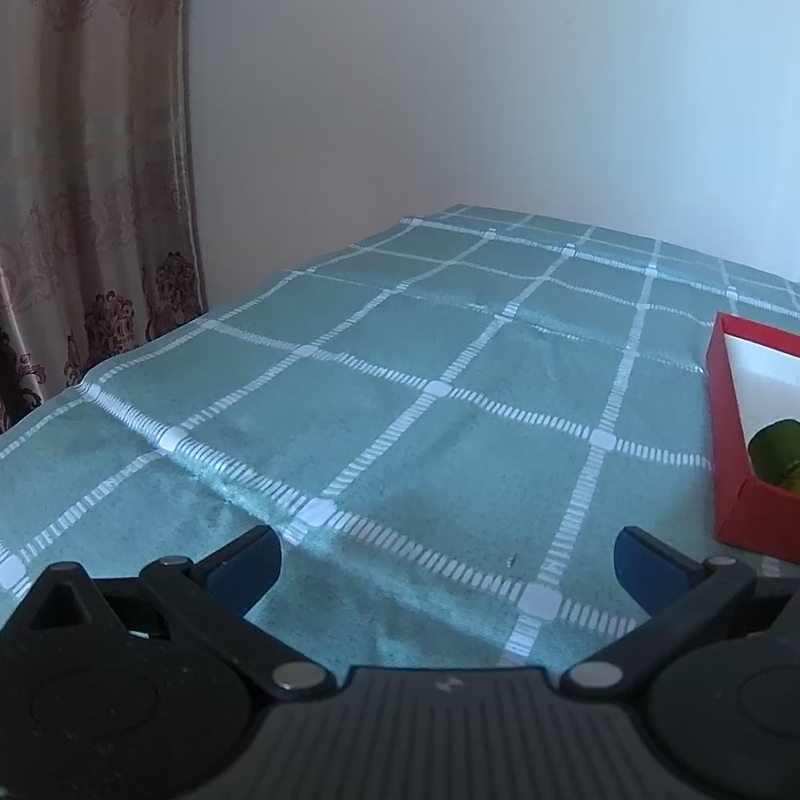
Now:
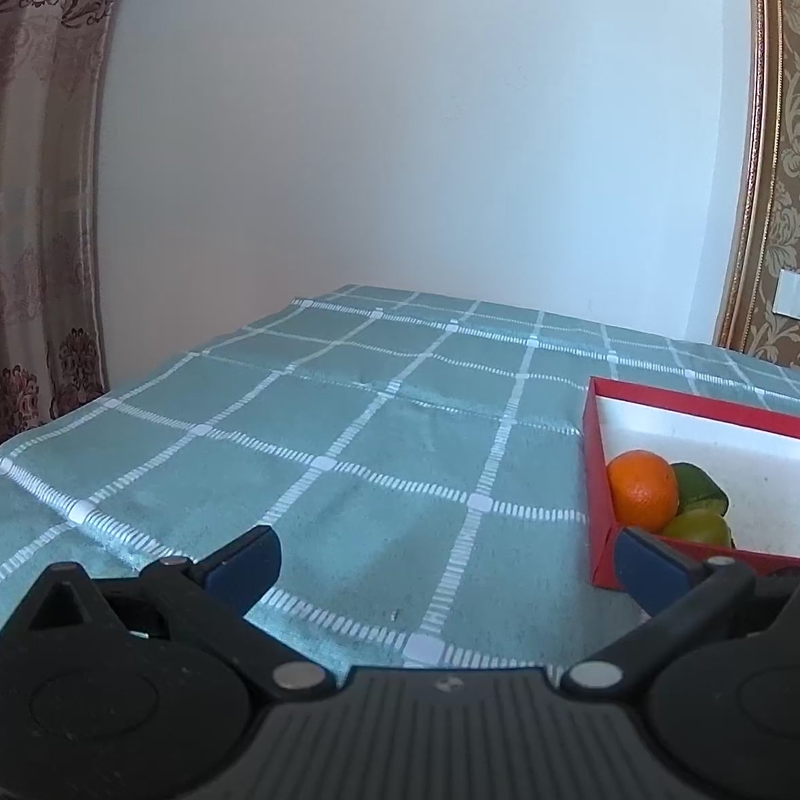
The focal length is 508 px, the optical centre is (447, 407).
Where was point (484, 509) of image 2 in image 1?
[607, 447]
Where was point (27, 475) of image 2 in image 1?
[116, 401]
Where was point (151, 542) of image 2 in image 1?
[248, 472]
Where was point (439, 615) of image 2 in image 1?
[558, 564]
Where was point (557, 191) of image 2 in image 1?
[672, 117]
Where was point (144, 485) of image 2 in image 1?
[243, 409]
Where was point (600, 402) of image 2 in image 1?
[726, 340]
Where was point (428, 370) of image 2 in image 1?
[546, 294]
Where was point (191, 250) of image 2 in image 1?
[292, 171]
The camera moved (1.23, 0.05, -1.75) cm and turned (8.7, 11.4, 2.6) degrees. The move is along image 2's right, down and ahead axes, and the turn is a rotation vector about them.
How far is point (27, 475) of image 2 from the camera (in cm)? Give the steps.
In image 1: (116, 401)
Lens distortion: too large to triangulate
Estimated depth ~ 21.4 cm
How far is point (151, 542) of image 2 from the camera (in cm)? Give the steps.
In image 1: (248, 472)
Lens distortion: too large to triangulate
Estimated depth ~ 19.4 cm
